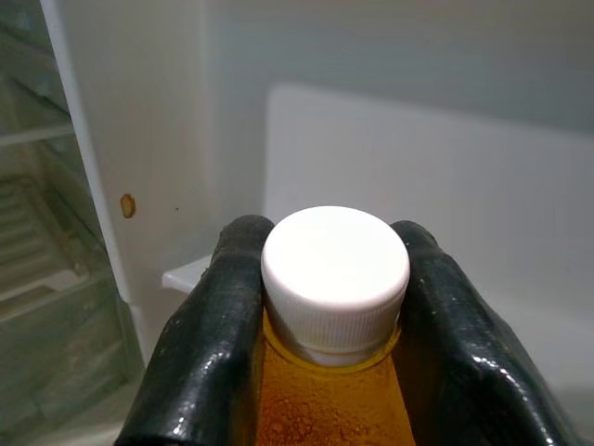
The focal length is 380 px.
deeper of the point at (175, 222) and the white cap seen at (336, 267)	point at (175, 222)
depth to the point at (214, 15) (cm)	18
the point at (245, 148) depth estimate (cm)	22
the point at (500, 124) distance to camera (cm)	16
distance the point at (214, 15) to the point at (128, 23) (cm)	4
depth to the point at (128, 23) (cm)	16
